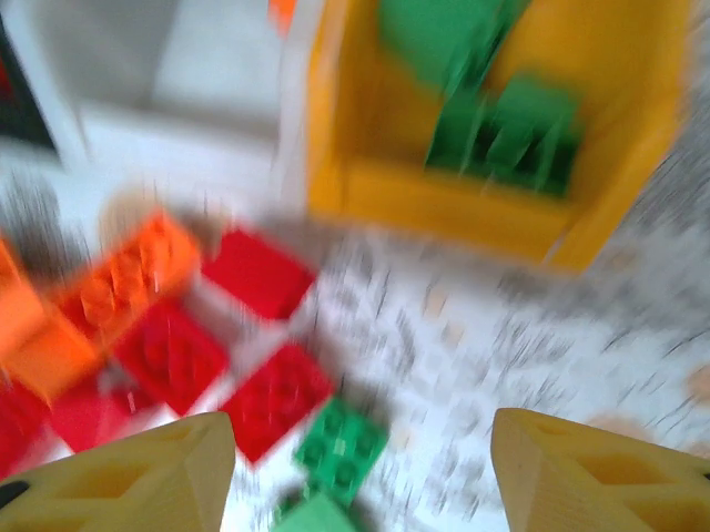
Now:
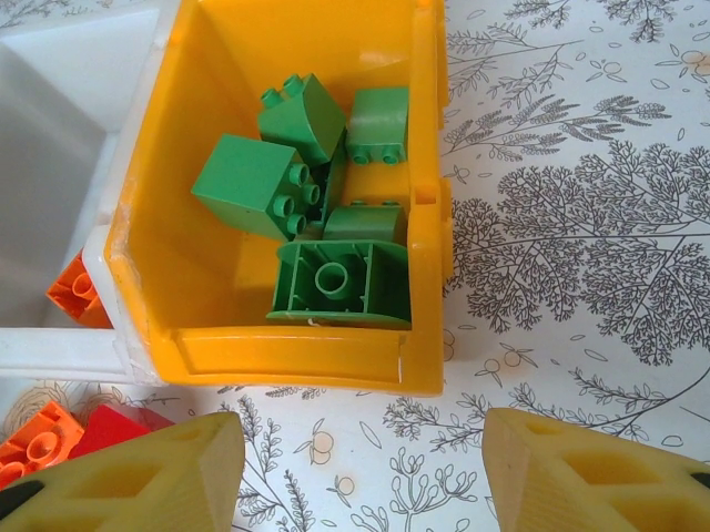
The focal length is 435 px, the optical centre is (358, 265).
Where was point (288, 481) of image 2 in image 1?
[400, 323]
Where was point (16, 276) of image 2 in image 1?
[124, 68]
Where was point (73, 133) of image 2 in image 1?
out of view
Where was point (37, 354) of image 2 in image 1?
[170, 159]
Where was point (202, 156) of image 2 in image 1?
out of view
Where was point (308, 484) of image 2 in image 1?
[418, 329]
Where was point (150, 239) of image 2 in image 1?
[343, 64]
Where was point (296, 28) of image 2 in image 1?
out of view
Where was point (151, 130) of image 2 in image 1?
out of view
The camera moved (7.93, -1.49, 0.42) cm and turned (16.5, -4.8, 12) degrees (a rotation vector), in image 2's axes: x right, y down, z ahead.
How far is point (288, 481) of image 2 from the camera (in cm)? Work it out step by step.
Match in image 1: (400, 323)
Lens distortion: small
Corrected for the turn = (400, 323) rotated by (-16.5, 4.8, -12) degrees = (468, 445)
Disparity in x = 468 − 288 = 180 px
Pixels from centre = 468 − 358 = 110 px
Depth = (focal length × move right − pixels from centre × move ahead) ÷ disparity = (435 × 7.93 − 110 × 0.42) ÷ 180 = (3449.55 − 46.2) ÷ 180 = 3403.35 ÷ 180 = 18.9 cm
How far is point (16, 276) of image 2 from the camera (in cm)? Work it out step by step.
Match in image 1: (124, 68)
Lens distortion: small
Corrected for the turn = (124, 68) rotated by (-16.5, 4.8, -12) degrees = (163, 251)
Disparity in x = 163 − 16 = 147 px
Pixels from centre = 163 − 358 = -195 px
Depth = (focal length × move right − pixels from centre × move ahead) ÷ disparity = (435 × 7.93 − (-195) × 0.42) ÷ 147 = (3449.55 − (-81.9)) ÷ 147 = 3531.45 ÷ 147 = 24.0 cm
